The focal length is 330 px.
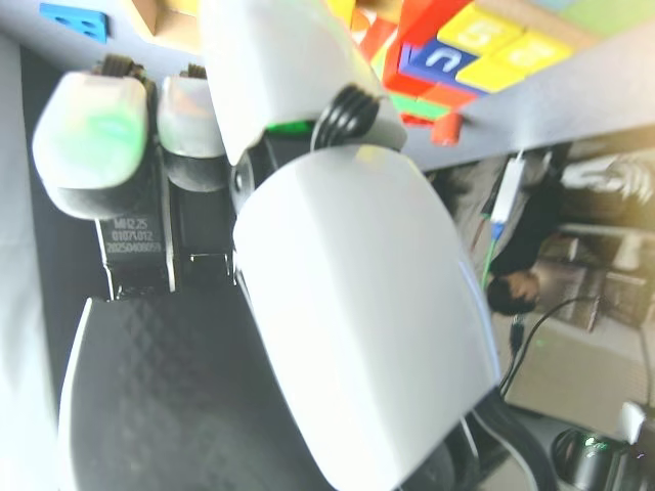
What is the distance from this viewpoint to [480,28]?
5.68 inches

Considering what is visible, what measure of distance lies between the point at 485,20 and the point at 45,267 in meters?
0.489

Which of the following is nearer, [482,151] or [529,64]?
[529,64]

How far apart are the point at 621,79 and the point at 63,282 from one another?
601 mm

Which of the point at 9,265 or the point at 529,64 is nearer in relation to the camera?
the point at 529,64

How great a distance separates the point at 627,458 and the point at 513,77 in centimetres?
46.5

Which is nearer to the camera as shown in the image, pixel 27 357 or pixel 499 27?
pixel 499 27

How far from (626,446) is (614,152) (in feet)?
2.322

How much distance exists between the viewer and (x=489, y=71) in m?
0.179

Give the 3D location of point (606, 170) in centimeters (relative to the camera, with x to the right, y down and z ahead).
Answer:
(68.8, -23.2, 77.4)

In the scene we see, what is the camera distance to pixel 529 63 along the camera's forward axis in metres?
0.163

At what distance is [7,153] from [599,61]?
52.7 cm

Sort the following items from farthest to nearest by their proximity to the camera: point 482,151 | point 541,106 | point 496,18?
1. point 482,151
2. point 541,106
3. point 496,18

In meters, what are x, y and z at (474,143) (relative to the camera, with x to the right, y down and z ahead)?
(0.196, -0.163, 0.438)

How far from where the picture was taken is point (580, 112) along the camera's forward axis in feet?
0.918

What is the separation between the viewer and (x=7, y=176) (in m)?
0.317

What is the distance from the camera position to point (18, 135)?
1.073ft

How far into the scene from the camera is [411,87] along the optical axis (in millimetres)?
223

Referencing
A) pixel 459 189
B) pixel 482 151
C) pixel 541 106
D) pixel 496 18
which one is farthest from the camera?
pixel 459 189

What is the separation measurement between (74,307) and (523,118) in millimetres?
584

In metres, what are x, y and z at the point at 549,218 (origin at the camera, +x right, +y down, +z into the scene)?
(0.942, -0.194, 1.370)

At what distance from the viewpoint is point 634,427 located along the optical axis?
38.3cm

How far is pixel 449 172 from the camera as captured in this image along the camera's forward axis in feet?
4.577
